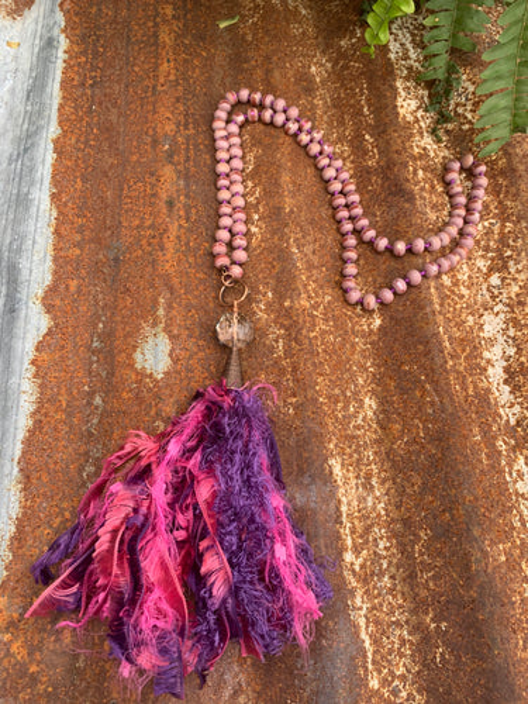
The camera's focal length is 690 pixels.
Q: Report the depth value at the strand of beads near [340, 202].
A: approximately 19.9 inches
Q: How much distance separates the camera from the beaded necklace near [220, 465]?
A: approximately 16.0 inches
